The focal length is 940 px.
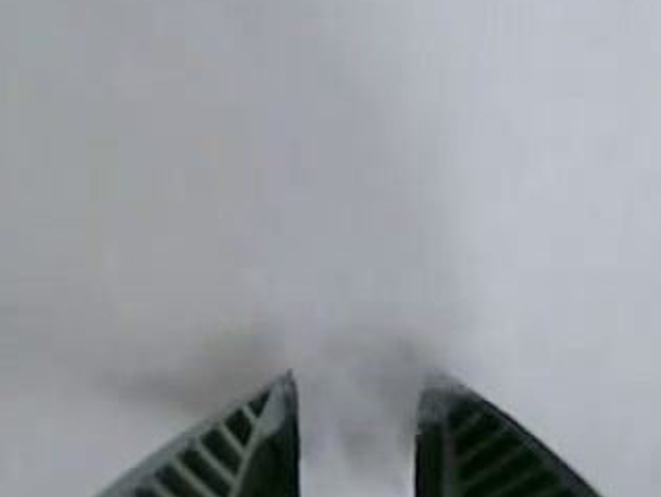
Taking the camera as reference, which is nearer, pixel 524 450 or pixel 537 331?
pixel 524 450

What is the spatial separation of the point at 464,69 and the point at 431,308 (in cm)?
3.7

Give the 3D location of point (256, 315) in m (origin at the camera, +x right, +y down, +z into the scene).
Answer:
(-0.011, 0.010, 0.144)

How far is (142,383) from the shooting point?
145 mm

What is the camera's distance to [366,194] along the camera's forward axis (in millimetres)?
141

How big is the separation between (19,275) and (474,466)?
7.4 centimetres

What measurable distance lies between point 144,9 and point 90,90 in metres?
0.014

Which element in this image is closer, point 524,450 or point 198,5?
point 524,450

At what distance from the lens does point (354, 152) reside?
140mm

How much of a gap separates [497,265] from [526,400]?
0.022m

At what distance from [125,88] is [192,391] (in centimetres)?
4.7

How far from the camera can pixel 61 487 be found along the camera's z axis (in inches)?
5.76

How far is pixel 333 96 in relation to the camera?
5.46 inches

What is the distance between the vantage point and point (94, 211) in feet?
0.461

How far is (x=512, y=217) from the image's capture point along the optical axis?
14.2 centimetres

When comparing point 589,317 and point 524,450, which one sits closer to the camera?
point 524,450

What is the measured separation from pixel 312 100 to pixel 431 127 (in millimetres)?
18

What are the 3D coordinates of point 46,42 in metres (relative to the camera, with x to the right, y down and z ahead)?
(-0.041, -0.030, 0.136)

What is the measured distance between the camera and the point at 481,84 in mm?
139

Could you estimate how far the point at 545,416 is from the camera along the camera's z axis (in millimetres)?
148

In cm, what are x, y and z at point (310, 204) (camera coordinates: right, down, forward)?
(-0.3, -0.7, 14.1)
